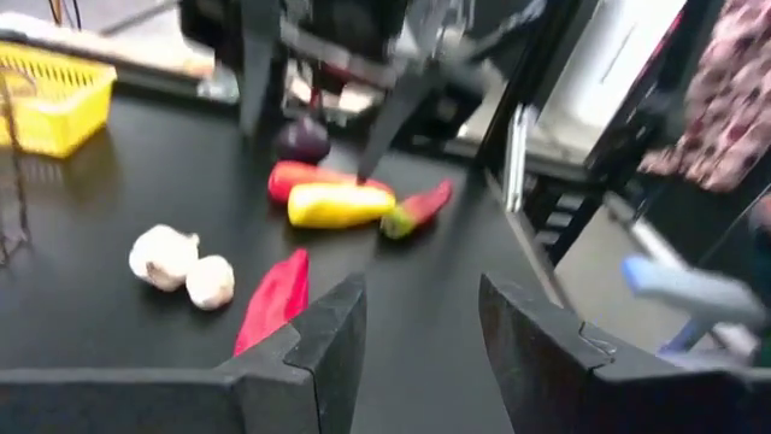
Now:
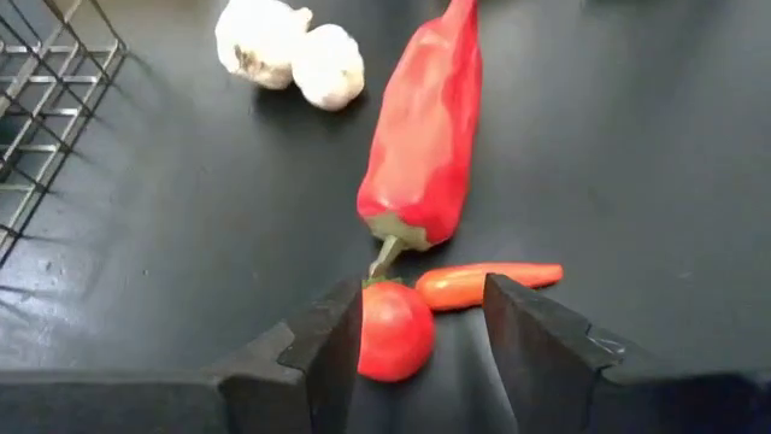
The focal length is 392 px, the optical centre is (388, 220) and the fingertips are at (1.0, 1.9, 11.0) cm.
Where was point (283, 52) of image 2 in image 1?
[181, 269]
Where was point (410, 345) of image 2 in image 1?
out of view
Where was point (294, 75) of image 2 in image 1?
[187, 283]
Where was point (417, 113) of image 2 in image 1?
[268, 319]
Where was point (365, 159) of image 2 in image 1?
[231, 346]
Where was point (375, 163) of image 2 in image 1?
[240, 350]
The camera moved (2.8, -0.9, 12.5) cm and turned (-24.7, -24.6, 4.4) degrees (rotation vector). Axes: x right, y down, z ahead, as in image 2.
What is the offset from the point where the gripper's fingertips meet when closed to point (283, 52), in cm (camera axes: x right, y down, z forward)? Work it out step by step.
In image 1: (181, 269)
Lens distortion: small
Corrected for the turn = (181, 269) rotated by (24.7, 24.6, -4.4) degrees = (362, 106)
Disparity in x = 362 - 283 = 79 px
Pixels from centre = 362 - 388 = -26 px
Depth = (focal length * move right - pixels from centre * move ahead) / disparity = (392 * 2.8 - (-26) * 12.5) / 79 = (1097.6 - (-325)) / 79 = 1422.6 / 79 = 18.0 cm
Right of the camera = (x - centre x) * depth / focal length = (283 - 388) * 18.0 / 392 = -4.8 cm
Down from the camera = (y - centre y) * depth / focal length = (52 - 220) * 18.0 / 392 = -7.7 cm
Offset = (right, down, depth) - fingertips = (-4.8, -7.7, 18.0) - (1.0, 1.9, 11.0) = (-5.8, -9.6, 7.0) cm
Would the fingertips close on that exact spot? no
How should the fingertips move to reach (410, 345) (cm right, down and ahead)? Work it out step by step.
In image 1: out of view, so can't triangulate
Depth ~ 12.3 cm
Right of the camera = (x - centre x) * depth / focal length = (410 - 388) * 12.3 / 392 = 0.7 cm
Down from the camera = (y - centre y) * depth / focal length = (345 - 220) * 12.3 / 392 = 3.9 cm
Offset = (right, down, depth) - fingertips = (0.7, 3.9, 12.3) - (1.0, 1.9, 11.0) = (-0.3, 2.0, 1.3) cm
Would the fingertips close on that exact spot? no
